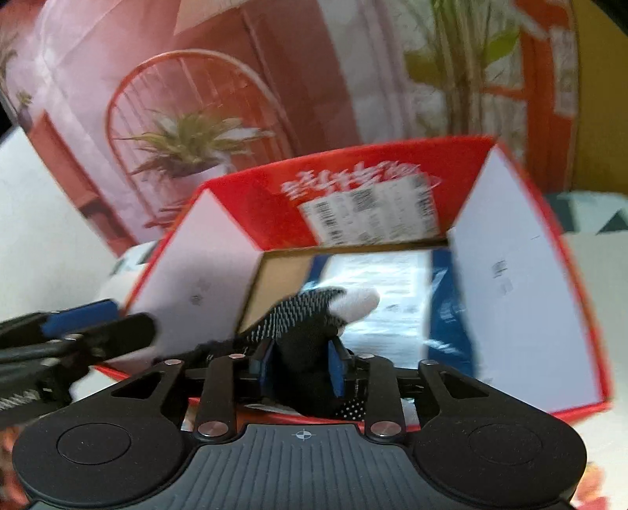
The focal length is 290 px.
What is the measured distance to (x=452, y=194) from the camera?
24.7 centimetres

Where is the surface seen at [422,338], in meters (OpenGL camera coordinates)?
(0.087, -0.047, -0.198)

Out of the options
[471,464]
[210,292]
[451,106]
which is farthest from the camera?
[451,106]

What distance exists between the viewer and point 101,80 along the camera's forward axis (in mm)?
378

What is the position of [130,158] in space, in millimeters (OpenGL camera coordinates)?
(-380, 255, -532)

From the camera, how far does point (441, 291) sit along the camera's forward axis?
0.209 meters

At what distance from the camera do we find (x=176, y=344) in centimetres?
23.8

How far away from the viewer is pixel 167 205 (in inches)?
24.77

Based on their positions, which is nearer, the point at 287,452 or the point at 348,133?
the point at 287,452

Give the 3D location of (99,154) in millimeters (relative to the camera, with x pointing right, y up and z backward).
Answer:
(-480, 282, -529)

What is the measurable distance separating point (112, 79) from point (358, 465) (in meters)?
0.646

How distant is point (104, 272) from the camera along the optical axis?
3.323ft

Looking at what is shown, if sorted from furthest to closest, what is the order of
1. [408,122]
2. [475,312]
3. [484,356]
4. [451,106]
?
[408,122], [451,106], [475,312], [484,356]

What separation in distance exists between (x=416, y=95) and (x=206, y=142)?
1.211ft

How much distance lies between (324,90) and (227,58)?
0.526 feet

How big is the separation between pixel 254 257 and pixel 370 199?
15.7 cm

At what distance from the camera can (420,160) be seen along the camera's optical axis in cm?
23.2

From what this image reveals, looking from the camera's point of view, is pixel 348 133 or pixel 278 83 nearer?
pixel 278 83

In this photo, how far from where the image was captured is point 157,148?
0.504 meters

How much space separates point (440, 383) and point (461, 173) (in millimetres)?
226

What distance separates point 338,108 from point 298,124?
0.236 ft

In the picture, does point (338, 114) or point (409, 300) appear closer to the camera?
point (409, 300)

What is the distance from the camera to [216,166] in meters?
0.522
